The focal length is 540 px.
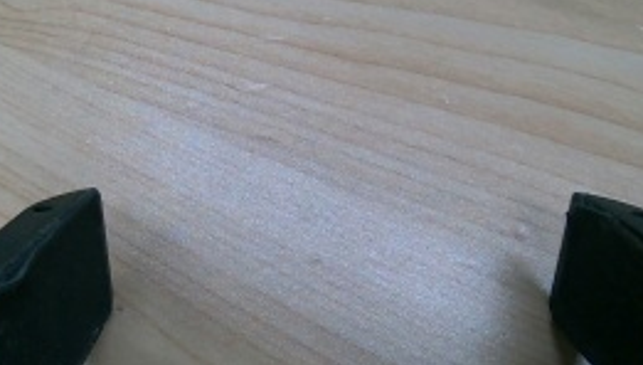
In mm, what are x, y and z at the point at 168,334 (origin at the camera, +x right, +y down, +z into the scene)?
(-28, 28, 96)

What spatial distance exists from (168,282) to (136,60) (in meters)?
0.056

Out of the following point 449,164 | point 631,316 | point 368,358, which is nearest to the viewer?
point 631,316

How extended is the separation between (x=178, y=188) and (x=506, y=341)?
7.0 cm

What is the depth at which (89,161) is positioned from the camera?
0.112m

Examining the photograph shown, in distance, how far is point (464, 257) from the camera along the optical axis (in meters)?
0.106

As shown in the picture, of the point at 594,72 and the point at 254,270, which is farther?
the point at 594,72

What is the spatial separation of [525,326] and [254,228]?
54mm

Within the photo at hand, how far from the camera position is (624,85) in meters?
0.129

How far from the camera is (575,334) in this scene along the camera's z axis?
0.094 metres

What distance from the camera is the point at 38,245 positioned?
0.223 feet

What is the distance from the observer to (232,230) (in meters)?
0.106

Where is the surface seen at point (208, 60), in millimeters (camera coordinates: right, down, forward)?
(-27, -29, 126)

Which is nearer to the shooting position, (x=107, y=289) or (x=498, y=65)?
(x=107, y=289)

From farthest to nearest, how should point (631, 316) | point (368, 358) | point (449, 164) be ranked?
point (449, 164)
point (368, 358)
point (631, 316)

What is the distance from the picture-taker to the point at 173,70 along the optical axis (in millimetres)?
124

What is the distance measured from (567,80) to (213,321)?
97 millimetres

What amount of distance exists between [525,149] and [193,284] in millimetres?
76

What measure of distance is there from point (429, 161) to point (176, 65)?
0.204ft

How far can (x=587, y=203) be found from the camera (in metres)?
0.086

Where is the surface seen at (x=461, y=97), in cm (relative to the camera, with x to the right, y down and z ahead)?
(3.2, -1.9, 12.5)

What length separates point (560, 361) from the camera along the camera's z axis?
0.098m

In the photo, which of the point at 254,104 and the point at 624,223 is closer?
the point at 624,223
